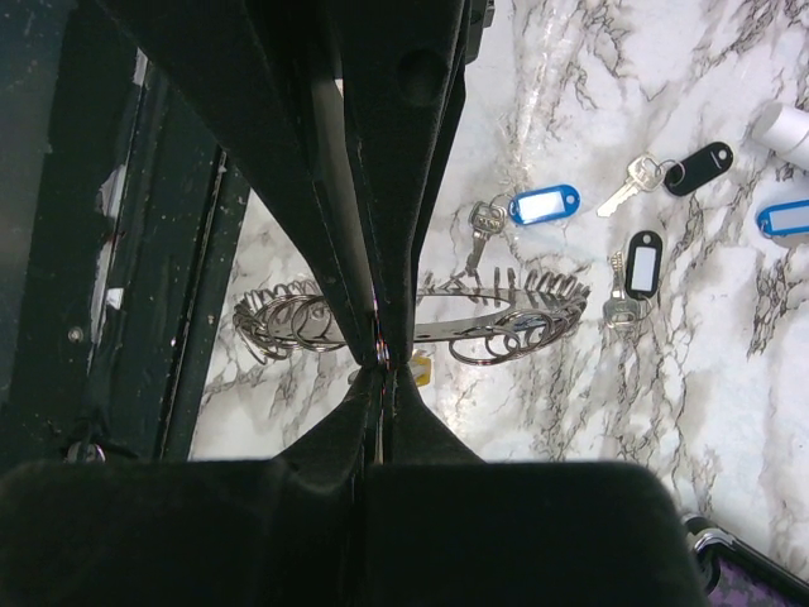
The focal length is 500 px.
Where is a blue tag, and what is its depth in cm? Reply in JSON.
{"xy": [551, 202], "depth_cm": 34.2}
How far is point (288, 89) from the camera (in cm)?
8.1
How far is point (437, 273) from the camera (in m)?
0.356
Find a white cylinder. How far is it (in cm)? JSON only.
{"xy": [781, 125], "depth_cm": 30.5}
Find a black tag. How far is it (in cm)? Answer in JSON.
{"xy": [712, 161], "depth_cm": 33.1}
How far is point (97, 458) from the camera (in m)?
0.383
